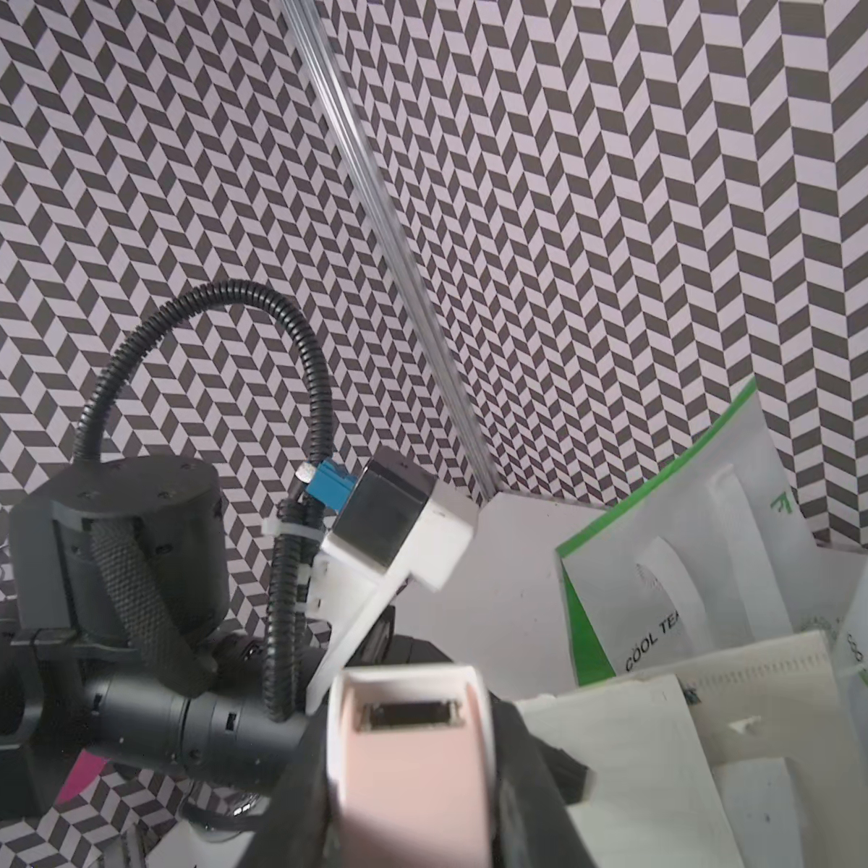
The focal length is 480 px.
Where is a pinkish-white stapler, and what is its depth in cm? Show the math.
Position in the image: (406, 751)
Edge pixels: (325, 766), (495, 766)
Span in pixels = 495 − 325 = 170 px
Actual span ≈ 2.7 cm
Depth = focal length × actual span / span in pixels = 480 × 2.7 / 170 = 7.6 cm
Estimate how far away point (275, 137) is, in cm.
63.1
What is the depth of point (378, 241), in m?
0.737
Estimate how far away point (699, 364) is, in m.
0.513
